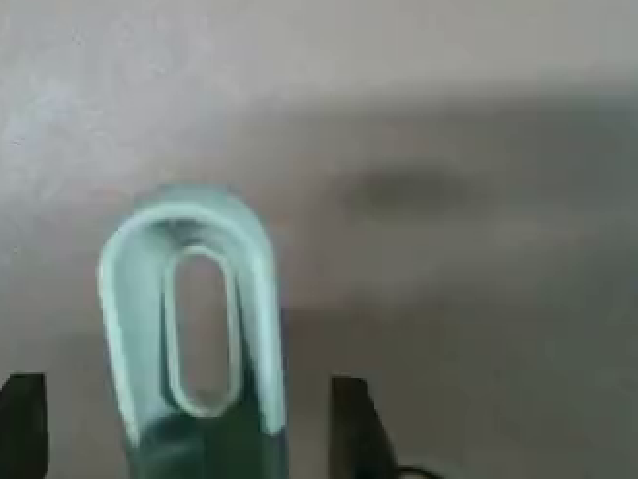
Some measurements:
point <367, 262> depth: 22.6 cm.
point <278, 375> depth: 14.0 cm.
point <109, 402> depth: 23.1 cm.
